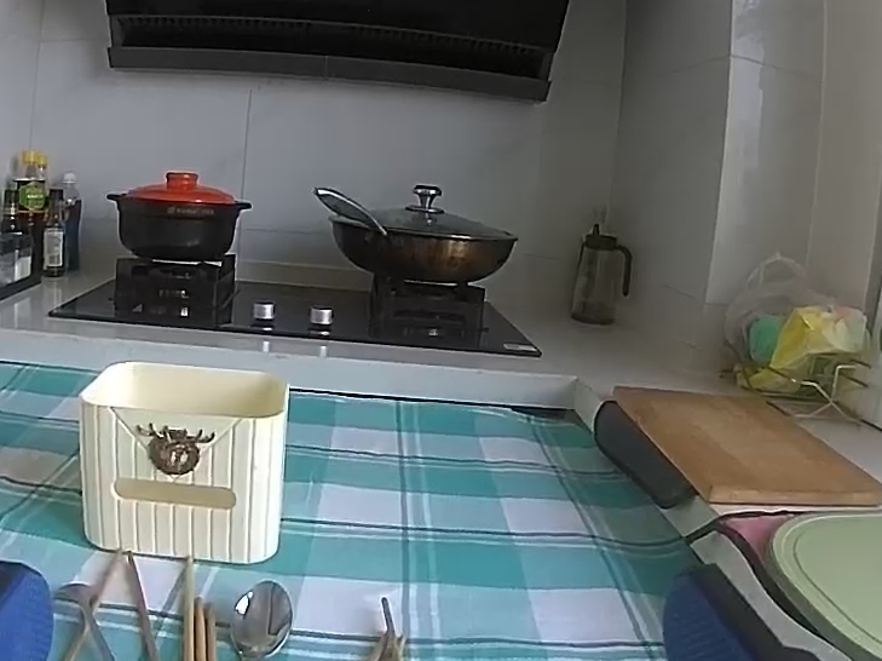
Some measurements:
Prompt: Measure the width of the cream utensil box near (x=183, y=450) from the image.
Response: 15.9 cm

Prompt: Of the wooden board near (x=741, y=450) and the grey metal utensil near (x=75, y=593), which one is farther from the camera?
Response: the wooden board

